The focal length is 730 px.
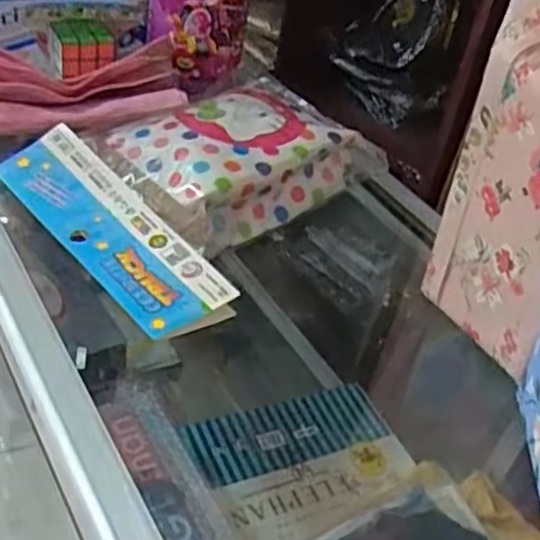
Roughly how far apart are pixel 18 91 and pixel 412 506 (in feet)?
1.520

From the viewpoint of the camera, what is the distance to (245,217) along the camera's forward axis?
1.889ft

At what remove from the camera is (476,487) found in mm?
645

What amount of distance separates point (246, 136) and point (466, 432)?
72.9 centimetres

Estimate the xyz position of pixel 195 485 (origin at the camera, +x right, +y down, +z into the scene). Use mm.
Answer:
(-55, 159, 545)

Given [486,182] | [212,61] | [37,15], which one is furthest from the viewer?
[212,61]

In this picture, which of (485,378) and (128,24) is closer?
(128,24)

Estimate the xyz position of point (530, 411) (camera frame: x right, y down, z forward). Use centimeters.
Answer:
(16.3, 8.9, 46.3)

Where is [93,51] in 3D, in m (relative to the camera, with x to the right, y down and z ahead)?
(-0.164, -0.203, 0.676)

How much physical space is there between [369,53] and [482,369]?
1.724 feet

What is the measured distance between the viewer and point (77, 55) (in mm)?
676

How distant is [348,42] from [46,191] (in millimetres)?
797

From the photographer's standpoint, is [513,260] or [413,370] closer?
[513,260]

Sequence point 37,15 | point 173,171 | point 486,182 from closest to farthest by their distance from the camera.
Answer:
1. point 486,182
2. point 173,171
3. point 37,15

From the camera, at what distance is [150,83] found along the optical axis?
0.671 meters

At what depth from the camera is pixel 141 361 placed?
3.215 ft

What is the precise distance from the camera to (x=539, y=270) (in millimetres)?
473

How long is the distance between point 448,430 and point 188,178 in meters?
0.753

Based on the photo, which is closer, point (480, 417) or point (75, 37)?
point (75, 37)

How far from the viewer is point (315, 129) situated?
1.957 feet

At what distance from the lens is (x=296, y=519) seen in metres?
0.637

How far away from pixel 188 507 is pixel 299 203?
0.832 feet

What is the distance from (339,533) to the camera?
0.569 metres
